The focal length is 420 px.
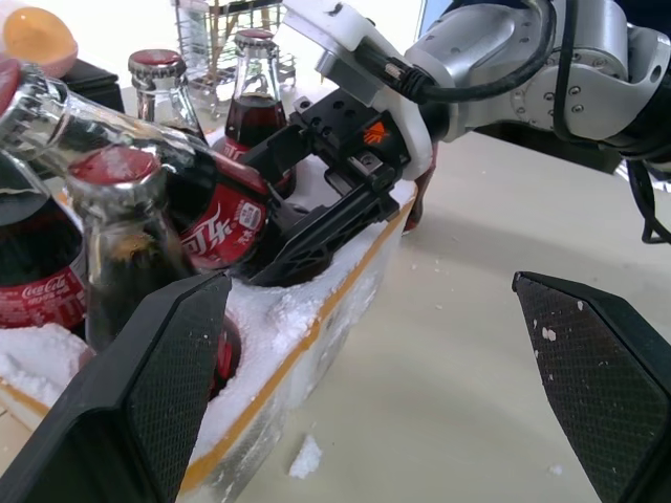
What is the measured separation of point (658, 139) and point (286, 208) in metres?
0.204

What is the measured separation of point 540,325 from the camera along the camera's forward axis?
0.298ft

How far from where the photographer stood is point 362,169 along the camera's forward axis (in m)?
0.210

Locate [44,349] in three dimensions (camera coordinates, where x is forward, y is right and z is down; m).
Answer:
(0.167, -0.119, 0.039)

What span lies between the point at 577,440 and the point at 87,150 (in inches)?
5.94

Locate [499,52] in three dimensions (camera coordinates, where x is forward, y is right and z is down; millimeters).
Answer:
(211, 85, -105)

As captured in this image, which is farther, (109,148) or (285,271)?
(285,271)

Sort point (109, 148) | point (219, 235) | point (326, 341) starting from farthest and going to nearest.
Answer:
1. point (326, 341)
2. point (219, 235)
3. point (109, 148)

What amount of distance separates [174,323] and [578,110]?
0.770ft

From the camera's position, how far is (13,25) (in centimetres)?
39.1

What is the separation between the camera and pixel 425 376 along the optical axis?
11.43 inches

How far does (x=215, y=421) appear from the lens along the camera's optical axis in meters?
0.154

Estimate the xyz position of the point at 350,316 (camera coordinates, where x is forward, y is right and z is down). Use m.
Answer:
(0.277, 0.010, 0.042)

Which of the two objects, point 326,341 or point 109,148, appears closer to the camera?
point 109,148

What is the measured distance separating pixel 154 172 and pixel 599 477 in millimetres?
129

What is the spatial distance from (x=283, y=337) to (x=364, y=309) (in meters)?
0.136

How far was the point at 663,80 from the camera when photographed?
203 millimetres

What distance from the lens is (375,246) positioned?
0.248m

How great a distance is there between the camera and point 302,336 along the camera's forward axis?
0.189m

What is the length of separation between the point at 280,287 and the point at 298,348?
0.037 m

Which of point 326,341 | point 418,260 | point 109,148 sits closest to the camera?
point 109,148

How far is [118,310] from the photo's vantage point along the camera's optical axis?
0.138 m

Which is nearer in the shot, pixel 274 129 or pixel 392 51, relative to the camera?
pixel 392 51
